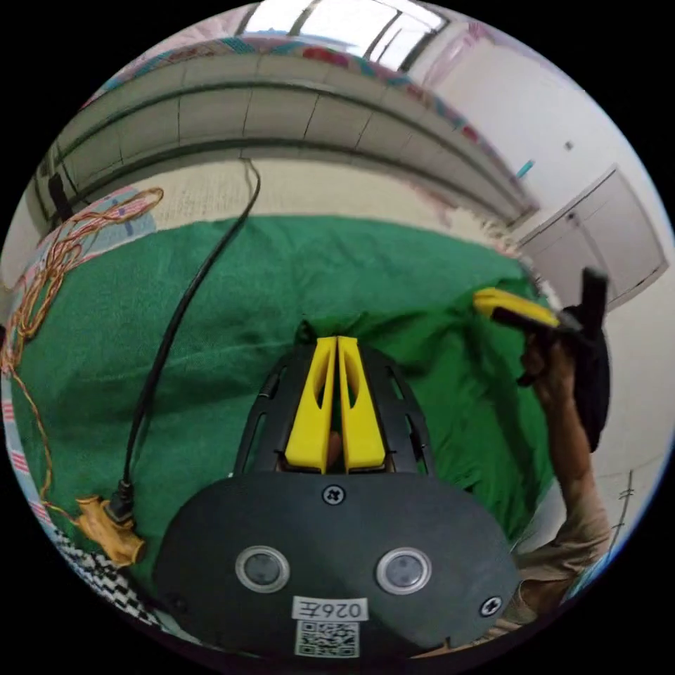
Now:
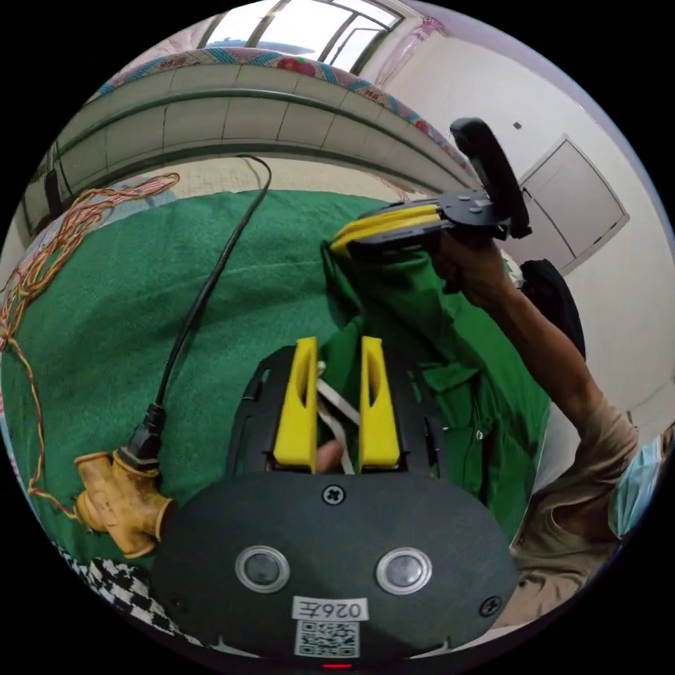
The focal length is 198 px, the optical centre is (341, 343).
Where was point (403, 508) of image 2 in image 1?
on the gripper
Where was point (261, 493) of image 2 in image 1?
on the gripper
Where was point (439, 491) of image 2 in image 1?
on the gripper
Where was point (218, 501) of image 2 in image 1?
on the gripper
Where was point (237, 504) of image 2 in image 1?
on the gripper
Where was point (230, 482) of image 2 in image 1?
on the gripper
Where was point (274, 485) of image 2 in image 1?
on the gripper
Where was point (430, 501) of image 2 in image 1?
on the gripper
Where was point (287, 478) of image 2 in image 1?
on the gripper
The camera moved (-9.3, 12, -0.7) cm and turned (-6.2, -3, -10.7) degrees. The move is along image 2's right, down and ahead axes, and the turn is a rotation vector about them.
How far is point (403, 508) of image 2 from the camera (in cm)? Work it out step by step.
In image 1: it moves with the camera, so can't triangulate
Estimated depth ≈ 4.2 cm
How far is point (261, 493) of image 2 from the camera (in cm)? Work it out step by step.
In image 1: it moves with the camera, so can't triangulate
Estimated depth ≈ 4.4 cm
